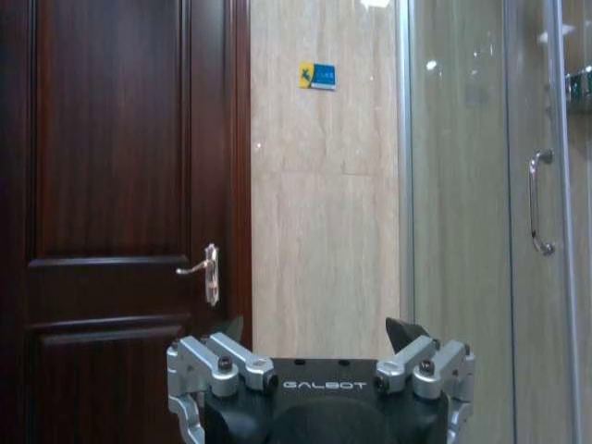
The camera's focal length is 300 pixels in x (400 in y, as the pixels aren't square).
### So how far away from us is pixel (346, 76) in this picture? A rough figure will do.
1001 millimeters

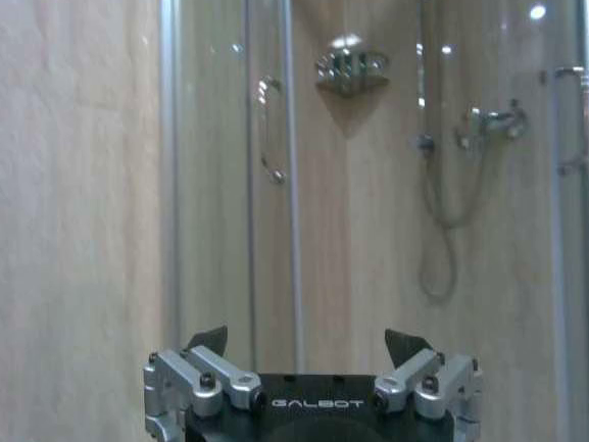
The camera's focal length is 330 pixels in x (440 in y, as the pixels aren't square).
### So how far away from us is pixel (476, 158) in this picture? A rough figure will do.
1140 millimeters

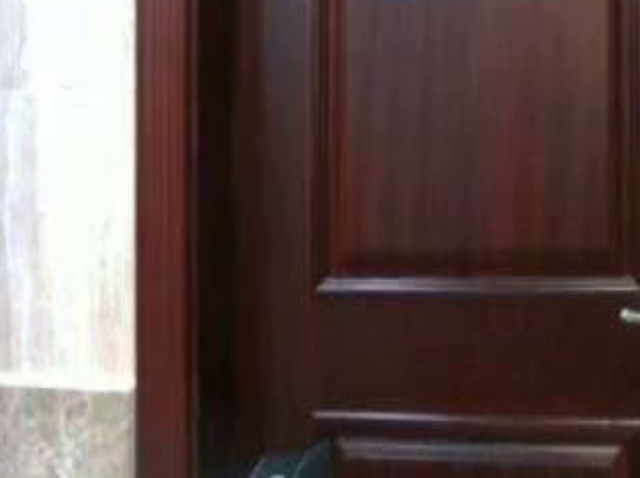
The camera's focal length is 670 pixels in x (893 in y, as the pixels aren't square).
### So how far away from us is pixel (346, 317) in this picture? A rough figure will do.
930 millimeters

